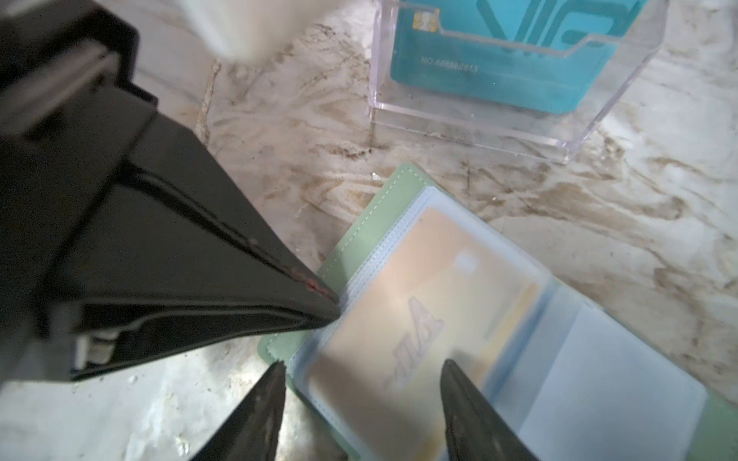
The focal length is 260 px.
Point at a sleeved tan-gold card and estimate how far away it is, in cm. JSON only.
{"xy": [442, 293], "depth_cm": 10.6}
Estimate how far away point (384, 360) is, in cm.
10.1
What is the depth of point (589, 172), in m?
0.126
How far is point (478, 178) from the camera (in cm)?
12.8
